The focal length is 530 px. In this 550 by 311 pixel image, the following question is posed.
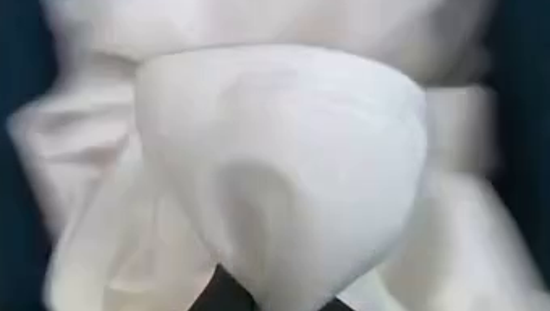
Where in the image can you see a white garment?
(285, 123)

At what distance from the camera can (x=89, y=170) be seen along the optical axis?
0.854ft

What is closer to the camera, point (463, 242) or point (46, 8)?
point (463, 242)

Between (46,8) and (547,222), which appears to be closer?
(547,222)

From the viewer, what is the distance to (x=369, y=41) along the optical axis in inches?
9.58

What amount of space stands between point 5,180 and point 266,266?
0.241 meters

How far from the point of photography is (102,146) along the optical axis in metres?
0.258

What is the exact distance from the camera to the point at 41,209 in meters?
0.281

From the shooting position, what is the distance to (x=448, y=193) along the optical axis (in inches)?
8.87

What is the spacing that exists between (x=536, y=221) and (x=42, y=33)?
283 mm

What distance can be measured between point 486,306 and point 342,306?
0.144 metres

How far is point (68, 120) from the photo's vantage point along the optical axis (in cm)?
26.6

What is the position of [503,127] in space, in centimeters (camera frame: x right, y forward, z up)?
(9.8, 24.0, 1.1)

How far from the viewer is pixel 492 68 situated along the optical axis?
25.0 cm

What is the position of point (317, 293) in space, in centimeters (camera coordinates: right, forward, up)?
(0.7, 9.1, -2.4)

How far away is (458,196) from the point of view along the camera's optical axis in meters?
0.225

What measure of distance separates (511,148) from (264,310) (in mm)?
178
